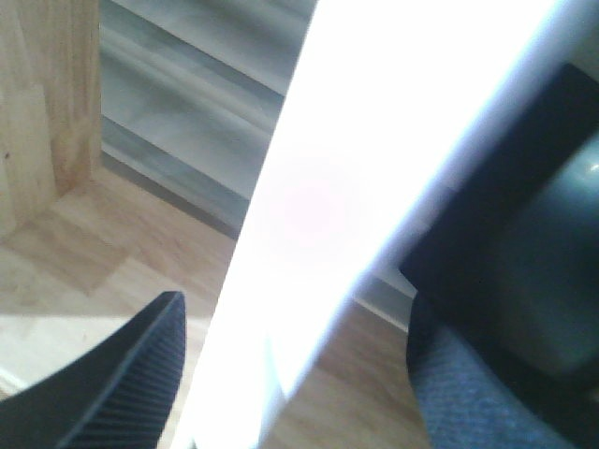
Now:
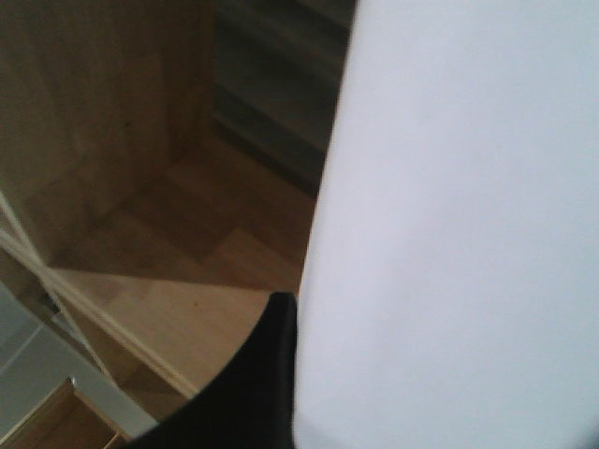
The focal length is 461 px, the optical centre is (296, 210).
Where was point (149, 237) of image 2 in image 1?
[32, 272]
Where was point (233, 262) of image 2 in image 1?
[125, 292]
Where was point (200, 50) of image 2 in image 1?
[85, 83]
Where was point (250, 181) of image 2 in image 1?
[142, 211]
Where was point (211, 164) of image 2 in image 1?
[101, 196]
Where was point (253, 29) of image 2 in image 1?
[140, 66]
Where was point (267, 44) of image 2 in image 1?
[155, 80]
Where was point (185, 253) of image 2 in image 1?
[73, 287]
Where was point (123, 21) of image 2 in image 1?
[0, 53]
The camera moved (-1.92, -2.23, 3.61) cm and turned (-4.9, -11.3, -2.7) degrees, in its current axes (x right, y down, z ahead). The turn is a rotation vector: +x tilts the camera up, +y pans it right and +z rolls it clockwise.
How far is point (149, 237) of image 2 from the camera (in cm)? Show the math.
Same point in image 1: (32, 272)
Lens distortion: small
Corrected for the turn = (32, 272) rotated by (4.9, 11.3, 2.7) degrees = (142, 219)
Shift in y = 219 - 237 = -18 px
Pixels from centre = 219 - 210 = 9 px
Depth = (focal length * move down - pixels from centre * move ahead) / shift = (461 * (-2.23) - 9 * 3.61) / (-18) = (-1028.03 - 32.49) / (-18) = -1060.52 / (-18) = 58.9 cm
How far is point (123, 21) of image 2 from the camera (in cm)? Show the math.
Same point in image 1: (0, 53)
Lens distortion: small
Corrected for the turn = (0, 53) rotated by (4.9, 11.3, 2.7) degrees = (116, 14)
Shift in x = 116 - 123 = -7 px, too small to triangulate
Depth: about 42.8 cm
